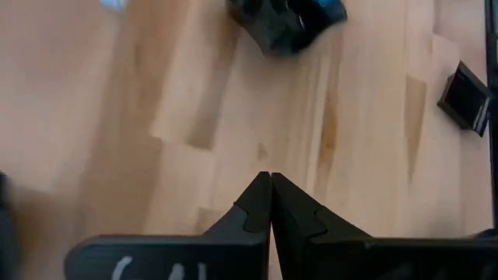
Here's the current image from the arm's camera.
My fingers vs the small square plate at (466, 95): how far apart, left to right?
[a] left 22.9 cm
[b] right 22.9 cm
b
How far must the end effector move forward until its tips are level with the small square plate at (466, 95)?
[a] 18.4 cm
[b] 38.2 cm
a
How far above or below the gripper's pointing line does the small square plate at (466, 95) sit in the in-hand camera?
Up 0.9 cm.
